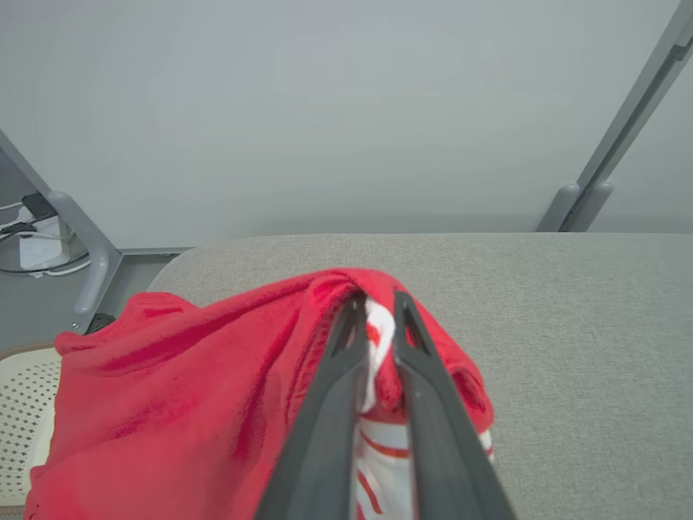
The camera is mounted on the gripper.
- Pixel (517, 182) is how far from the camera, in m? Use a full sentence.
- Pixel (517, 182) sits 0.612 m from the camera.
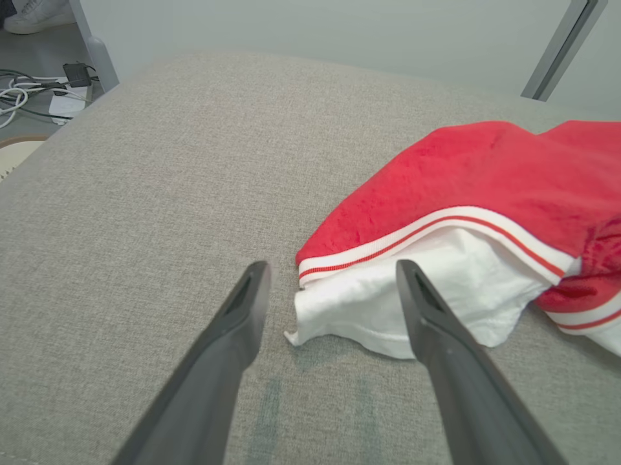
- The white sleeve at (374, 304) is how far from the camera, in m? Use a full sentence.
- The white sleeve at (374, 304) sits 0.149 m from the camera.
